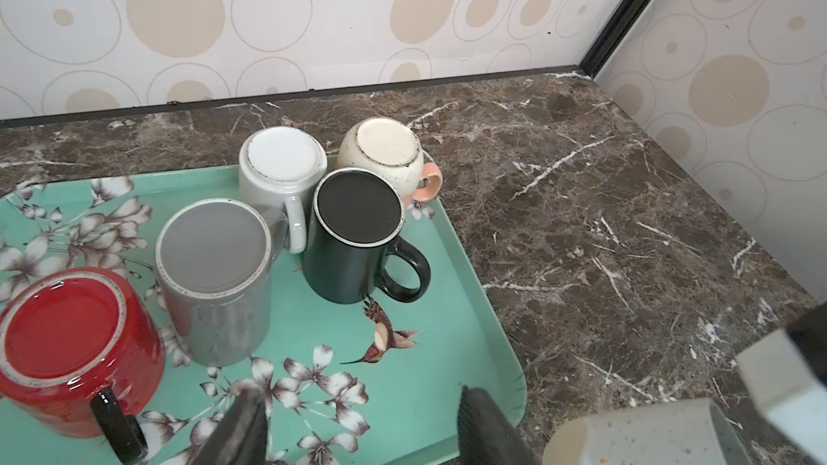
Input: Sorting the red mug @ (72, 341) and the grey mug @ (221, 315) by pixel x in descending order, which comes first, the grey mug @ (221, 315) or the red mug @ (72, 341)?
Output: the grey mug
Input: Going left to right through the image, is the black mug @ (356, 252) the first of the black mug @ (356, 252) and the red mug @ (72, 341) you would count?
Output: no
Input: From the camera's view, can you rule out the black mug @ (356, 252) being to the right of the grey mug @ (221, 315)?
Output: no
Input: If the picture were flipped upside down, would the black mug @ (356, 252) be above the red mug @ (72, 341)?
Output: no
Input: If pixel rows were numbered from the bottom of the photo upward, which of the black mug @ (356, 252) or the red mug @ (72, 341) would sit on a higher-numbered row?
Output: the black mug
